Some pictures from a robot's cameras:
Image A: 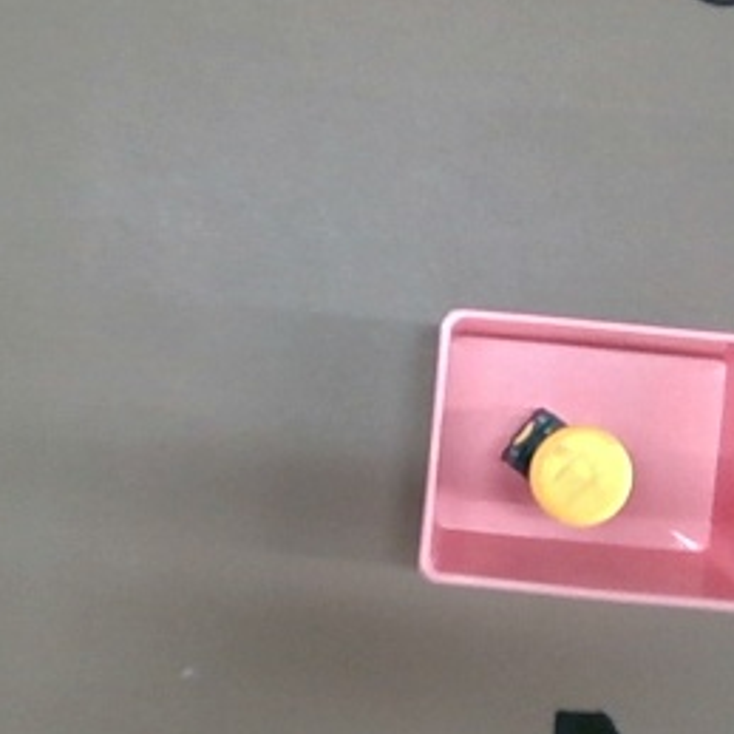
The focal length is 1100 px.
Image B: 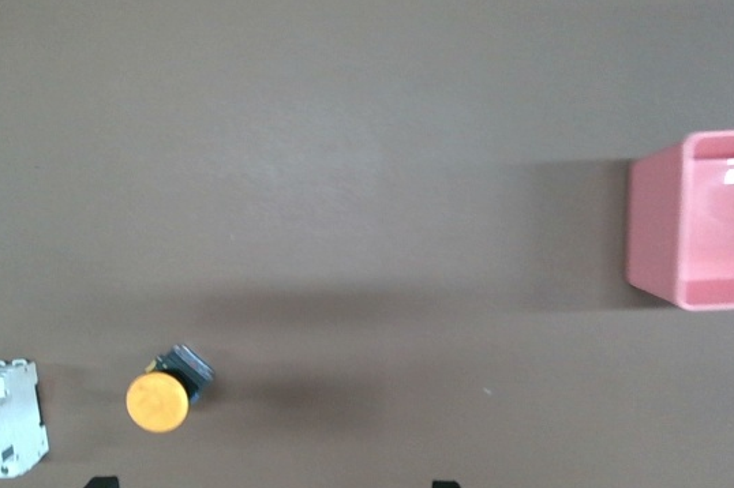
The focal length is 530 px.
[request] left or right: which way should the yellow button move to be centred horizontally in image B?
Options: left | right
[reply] right
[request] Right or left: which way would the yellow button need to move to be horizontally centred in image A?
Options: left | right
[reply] left
